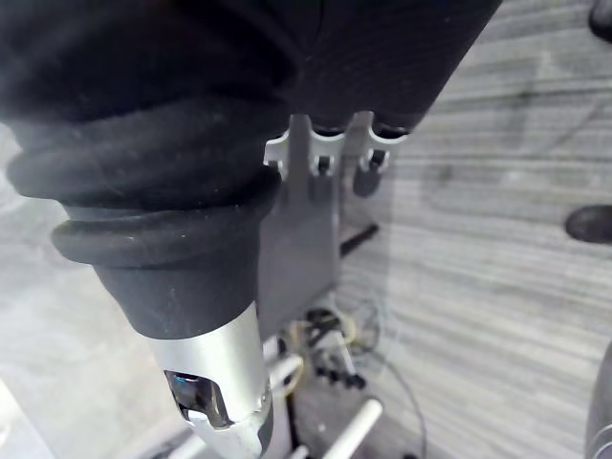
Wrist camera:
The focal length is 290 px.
| closer: the spot at pixel column 321, row 175 or the spot at pixel column 212, row 416 | The spot at pixel column 212, row 416. |
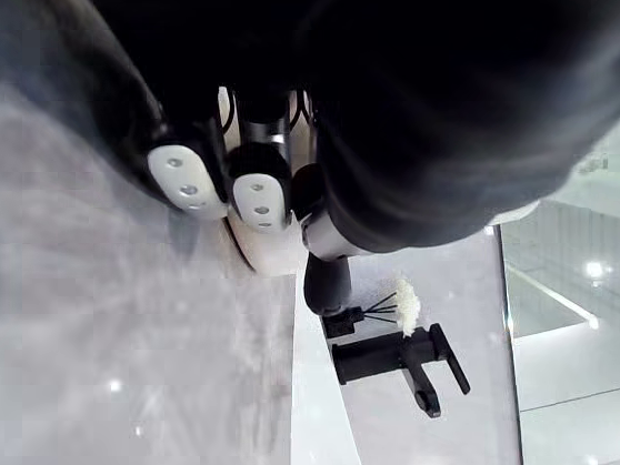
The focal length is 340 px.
| closer: the spot at pixel column 221, row 364 or the spot at pixel column 456, row 185 | The spot at pixel column 456, row 185. |
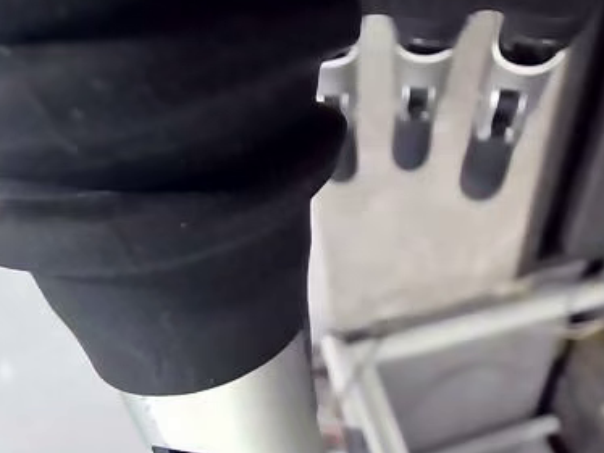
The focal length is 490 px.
| closer: the spot at pixel column 402, row 290 or the spot at pixel column 92, row 349 | The spot at pixel column 92, row 349. |
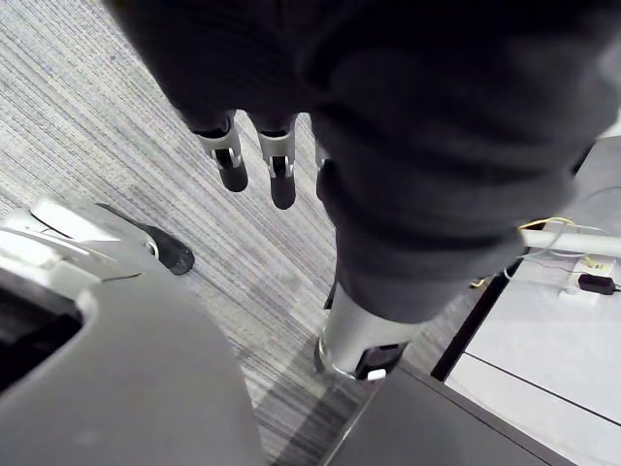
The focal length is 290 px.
| closer: the spot at pixel column 343, row 421 or the spot at pixel column 137, row 28 | The spot at pixel column 137, row 28. |
